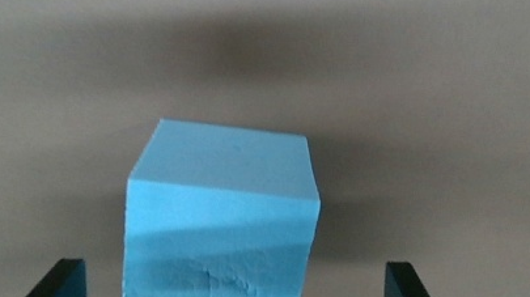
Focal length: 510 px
Q1. to point at the small matte sky-blue cube how must the gripper move in left right and up down
Answer in mm.
A1. left: 3; up: 26

